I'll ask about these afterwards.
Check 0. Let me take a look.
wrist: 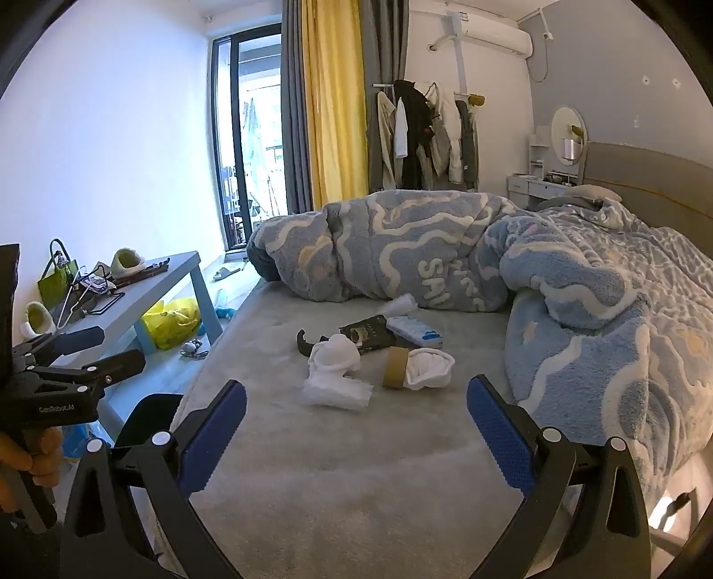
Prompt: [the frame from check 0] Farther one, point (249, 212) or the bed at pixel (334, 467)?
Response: point (249, 212)

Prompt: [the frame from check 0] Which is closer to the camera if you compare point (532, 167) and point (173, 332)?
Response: point (173, 332)

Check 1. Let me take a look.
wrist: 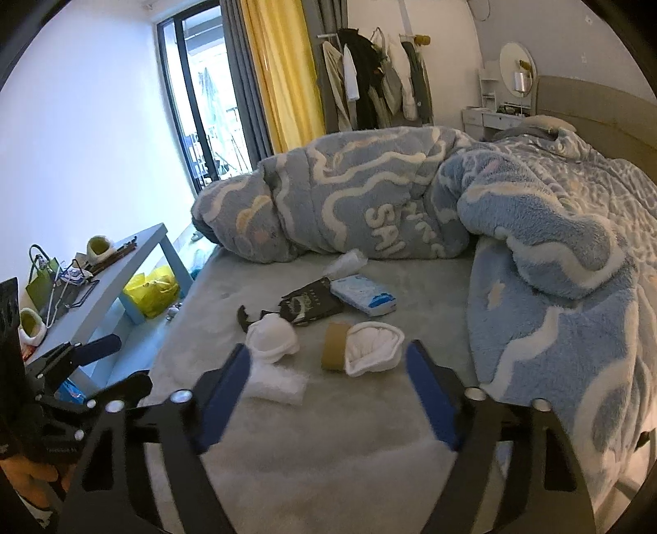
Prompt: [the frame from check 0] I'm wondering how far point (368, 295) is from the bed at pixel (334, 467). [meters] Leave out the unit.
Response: 0.35

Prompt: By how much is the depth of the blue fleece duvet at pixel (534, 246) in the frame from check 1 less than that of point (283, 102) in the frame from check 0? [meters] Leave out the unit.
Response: 1.45

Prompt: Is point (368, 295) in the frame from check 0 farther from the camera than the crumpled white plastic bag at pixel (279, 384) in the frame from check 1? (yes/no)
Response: yes

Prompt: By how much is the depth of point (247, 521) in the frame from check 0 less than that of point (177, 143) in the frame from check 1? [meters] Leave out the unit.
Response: 1.66

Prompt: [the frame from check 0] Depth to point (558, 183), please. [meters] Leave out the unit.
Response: 1.58

